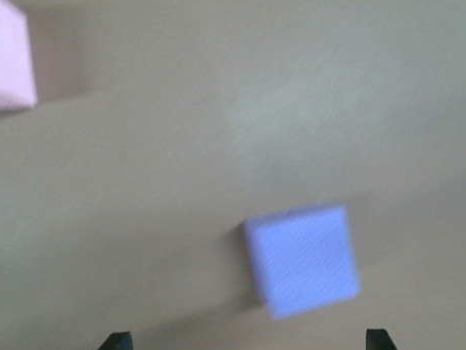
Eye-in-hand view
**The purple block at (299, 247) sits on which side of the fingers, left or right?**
Right.

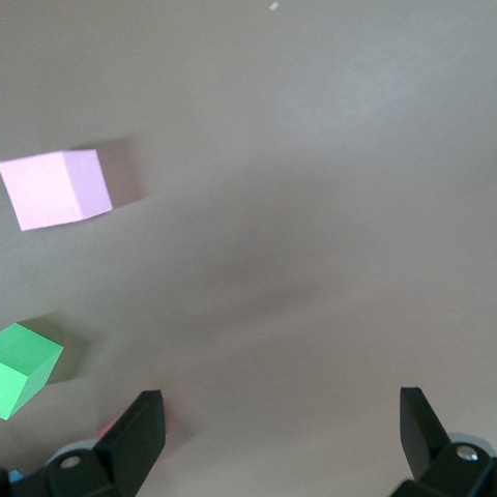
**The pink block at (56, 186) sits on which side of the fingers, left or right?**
Left.

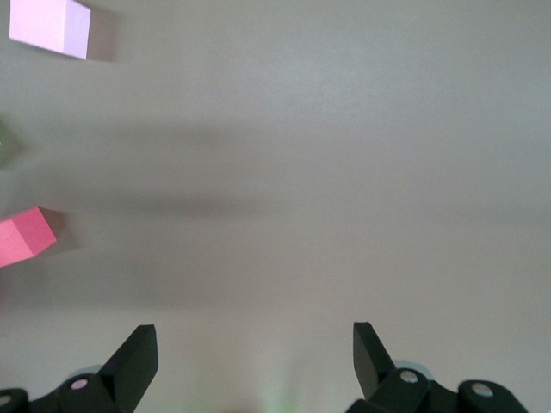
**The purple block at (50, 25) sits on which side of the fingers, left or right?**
Left.

